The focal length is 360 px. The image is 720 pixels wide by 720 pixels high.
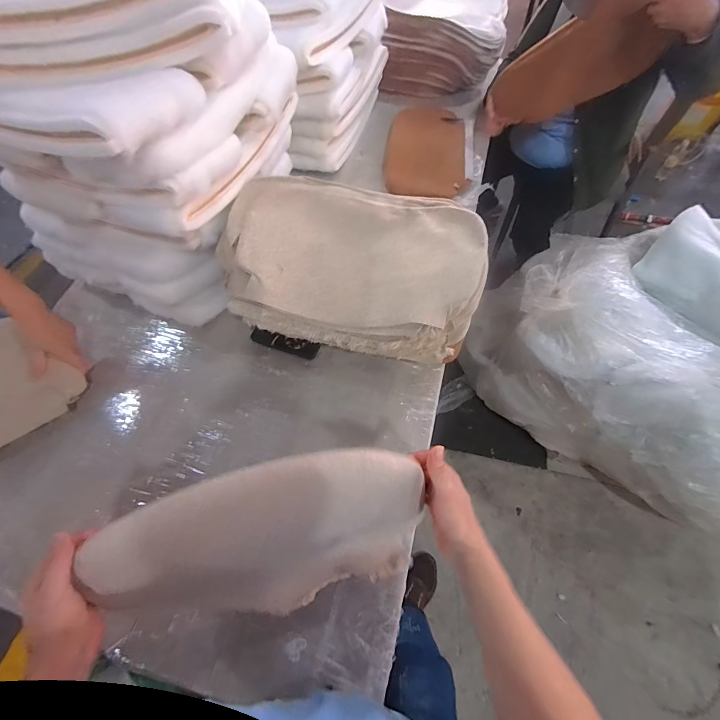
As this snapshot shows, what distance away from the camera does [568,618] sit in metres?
1.128

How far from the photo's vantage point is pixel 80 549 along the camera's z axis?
15.97 inches

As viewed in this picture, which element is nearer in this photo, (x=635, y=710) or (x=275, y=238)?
(x=275, y=238)

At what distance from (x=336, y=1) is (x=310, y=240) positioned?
0.712 metres

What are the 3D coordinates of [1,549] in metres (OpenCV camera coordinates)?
(-0.641, 0.339, 0.642)

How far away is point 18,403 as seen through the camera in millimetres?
741

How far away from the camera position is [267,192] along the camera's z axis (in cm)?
69.4

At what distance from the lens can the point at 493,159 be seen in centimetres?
176.7

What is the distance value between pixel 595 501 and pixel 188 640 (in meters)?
1.366

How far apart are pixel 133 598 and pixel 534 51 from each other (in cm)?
146.1

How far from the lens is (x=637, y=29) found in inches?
35.70

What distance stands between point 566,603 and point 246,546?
3.896 ft

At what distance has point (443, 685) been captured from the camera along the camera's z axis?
0.590 m

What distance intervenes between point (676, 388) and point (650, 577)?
0.693 m

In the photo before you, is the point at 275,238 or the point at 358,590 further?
the point at 275,238

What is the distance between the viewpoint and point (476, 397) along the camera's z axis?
1.470m

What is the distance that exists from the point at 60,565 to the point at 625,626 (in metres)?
1.592

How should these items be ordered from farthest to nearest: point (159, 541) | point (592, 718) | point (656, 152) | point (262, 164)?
point (656, 152), point (262, 164), point (159, 541), point (592, 718)

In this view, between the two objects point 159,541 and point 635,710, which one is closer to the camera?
point 159,541

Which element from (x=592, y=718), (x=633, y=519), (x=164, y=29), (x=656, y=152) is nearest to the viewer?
(x=592, y=718)

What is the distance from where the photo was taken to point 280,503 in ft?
1.455

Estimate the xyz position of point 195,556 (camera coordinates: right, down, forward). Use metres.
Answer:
(-0.202, 0.241, 0.442)

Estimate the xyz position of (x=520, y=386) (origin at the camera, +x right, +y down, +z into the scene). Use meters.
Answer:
(0.543, 0.089, 1.218)
